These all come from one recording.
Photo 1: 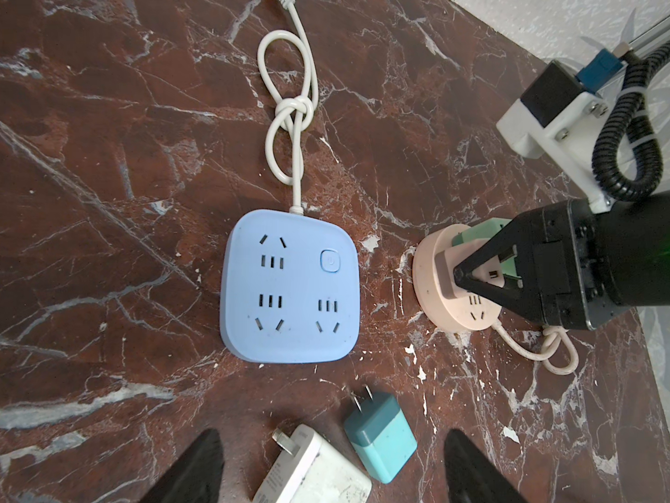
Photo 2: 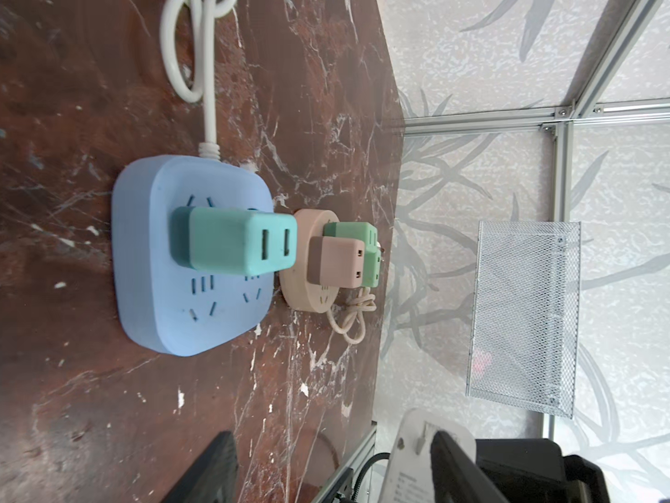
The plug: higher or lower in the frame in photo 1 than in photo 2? Lower.
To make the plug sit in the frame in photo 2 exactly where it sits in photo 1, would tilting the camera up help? Yes.
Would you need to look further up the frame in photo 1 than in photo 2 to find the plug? No.
